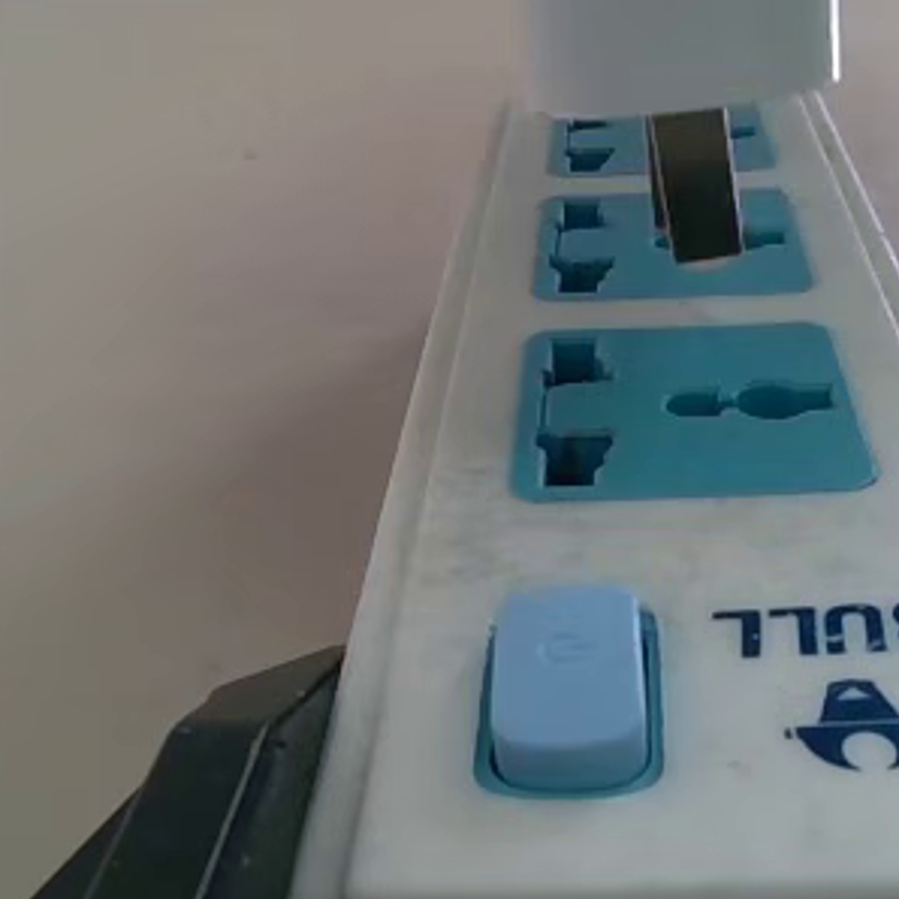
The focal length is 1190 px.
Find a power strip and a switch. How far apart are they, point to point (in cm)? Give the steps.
Power strip: at (725, 803), depth ≈ 7.8 cm
Switch: at (565, 656), depth ≈ 8.4 cm
Gap across the image ≈ 1.4 cm
Depth gap = 8.4 − 7.8 = 0.6 cm
Total distance = √(gap across the image² + depth gap²) = √(1.4² + 0.6²) = 1.5 cm
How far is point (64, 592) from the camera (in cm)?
15.2
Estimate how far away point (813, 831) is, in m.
0.08
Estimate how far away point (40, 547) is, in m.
0.16
